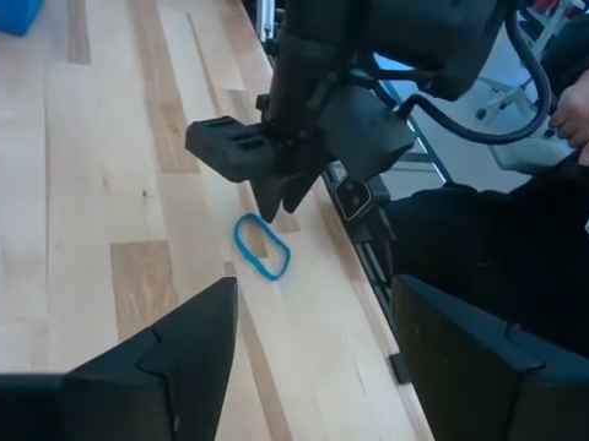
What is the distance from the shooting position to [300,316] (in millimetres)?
342

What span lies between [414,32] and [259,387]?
25.6 centimetres

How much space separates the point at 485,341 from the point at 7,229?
1.079 feet

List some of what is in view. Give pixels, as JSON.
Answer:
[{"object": "person", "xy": [576, 245]}]

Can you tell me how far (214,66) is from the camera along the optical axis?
507 millimetres

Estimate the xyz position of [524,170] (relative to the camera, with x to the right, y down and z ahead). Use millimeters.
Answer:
(492, -106, 859)

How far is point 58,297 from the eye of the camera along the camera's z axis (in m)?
0.273

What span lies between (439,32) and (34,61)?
389 mm

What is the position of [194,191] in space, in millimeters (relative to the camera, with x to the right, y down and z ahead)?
(-95, -27, 376)

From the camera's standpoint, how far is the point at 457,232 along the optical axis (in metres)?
0.814

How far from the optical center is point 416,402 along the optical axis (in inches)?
13.29

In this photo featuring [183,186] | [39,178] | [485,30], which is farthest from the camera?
[183,186]

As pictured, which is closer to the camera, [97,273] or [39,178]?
[97,273]

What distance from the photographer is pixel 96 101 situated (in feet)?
1.294

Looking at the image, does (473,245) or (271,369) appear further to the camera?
(473,245)

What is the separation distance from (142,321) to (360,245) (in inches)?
8.96

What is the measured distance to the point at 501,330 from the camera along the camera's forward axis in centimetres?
7.4

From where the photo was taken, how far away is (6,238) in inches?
11.14
